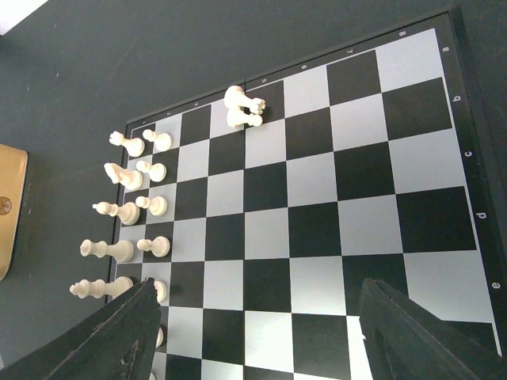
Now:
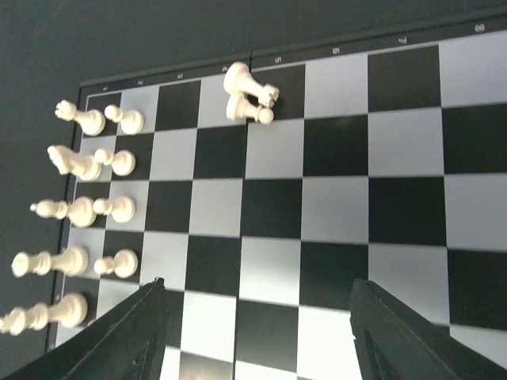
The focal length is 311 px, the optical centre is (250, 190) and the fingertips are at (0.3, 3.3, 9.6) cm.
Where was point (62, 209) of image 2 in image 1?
[114, 209]
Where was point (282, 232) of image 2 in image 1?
[274, 204]
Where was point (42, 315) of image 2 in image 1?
[100, 288]
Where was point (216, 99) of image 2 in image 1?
[222, 116]
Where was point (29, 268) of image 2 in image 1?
[91, 251]
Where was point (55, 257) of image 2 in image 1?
[109, 246]
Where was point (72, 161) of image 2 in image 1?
[121, 173]
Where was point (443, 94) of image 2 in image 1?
[382, 84]
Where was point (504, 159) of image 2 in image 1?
[430, 123]
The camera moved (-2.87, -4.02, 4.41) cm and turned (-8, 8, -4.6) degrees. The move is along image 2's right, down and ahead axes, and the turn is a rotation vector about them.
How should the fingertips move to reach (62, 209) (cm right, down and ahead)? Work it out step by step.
In image 1: (114, 209)
Lens distortion: small
Without the rotation = (114, 209) rotated by (8, -8, 4.6) degrees = (58, 152)
Shift in y = 152 − 209 = -57 px
Pixels from centre = 152 − 190 = -38 px
Depth = (focal length × move down − pixels from centre × move ahead) / shift = (311 × (-4.02) − (-38) × 4.41) / (-57) = (-1250.22 − (-167.58)) / (-57) = -1082.64 / (-57) = 19.0 cm
Right of the camera ≈ -11.7 cm
Down from the camera ≈ 1.1 cm
Offset = (right, down, depth) − fingertips = (-11.7, 1.1, 19.0) − (0.3, 3.3, 9.6) = (-12.0, -2.2, 9.4) cm
Would closing now pinch that exact spot? no
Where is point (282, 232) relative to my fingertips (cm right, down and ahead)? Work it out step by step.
In image 1: (274, 204)
Lens distortion: small
Without the rotation = (274, 204) rotated by (8, -8, 4.6) degrees = (231, 161)
Shift in y = 161 − 232 = -71 px
Pixels from centre = 161 − 190 = -29 px
Depth = (focal length × move down − pixels from centre × move ahead) / shift = (311 × (-4.02) − (-29) × 4.41) / (-71) = (-1250.22 − (-127.89)) / (-71) = -1122.33 / (-71) = 15.8 cm
Right of the camera = (x − centre x) × depth / focal length = (282 − 250) × 15.8 / 311 = 1.6 cm
Down from the camera = (y − centre y) × depth / focal length = (232 − 190) × 15.8 / 311 = 2.1 cm
Offset = (right, down, depth) − fingertips = (1.6, 2.1, 15.8) − (0.3, 3.3, 9.6) = (1.3, -1.2, 6.2) cm
Would closing now pinch that exact spot? no
